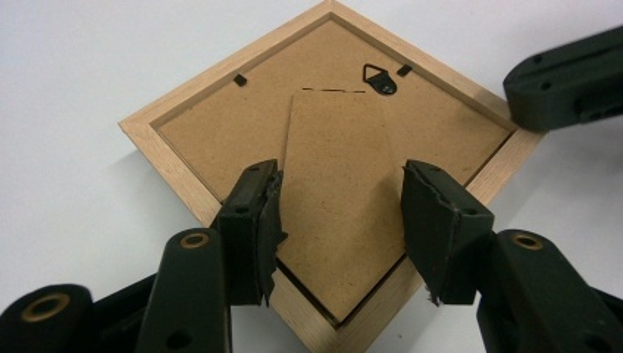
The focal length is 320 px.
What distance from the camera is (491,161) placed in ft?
0.38

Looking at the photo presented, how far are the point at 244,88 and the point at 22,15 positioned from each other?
190 mm

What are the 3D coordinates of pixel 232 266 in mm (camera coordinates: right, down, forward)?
(-18, 20, 71)

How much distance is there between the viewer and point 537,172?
147mm

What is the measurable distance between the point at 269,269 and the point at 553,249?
6.1 cm

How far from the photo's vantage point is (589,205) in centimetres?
13.9

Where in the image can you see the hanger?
(379,78)

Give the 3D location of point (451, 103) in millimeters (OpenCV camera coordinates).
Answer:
(59, -31, 133)

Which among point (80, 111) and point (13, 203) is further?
point (80, 111)

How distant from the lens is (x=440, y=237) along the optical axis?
0.231 ft

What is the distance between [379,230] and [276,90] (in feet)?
0.26

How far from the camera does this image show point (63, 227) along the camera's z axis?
0.14 m

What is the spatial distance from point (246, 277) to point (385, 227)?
4.3 centimetres

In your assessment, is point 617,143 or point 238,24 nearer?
point 617,143

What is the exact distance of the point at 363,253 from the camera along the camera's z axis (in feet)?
0.32

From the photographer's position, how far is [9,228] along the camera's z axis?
137 mm

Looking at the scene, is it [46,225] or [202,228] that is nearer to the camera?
[202,228]

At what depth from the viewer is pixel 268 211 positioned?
0.08m
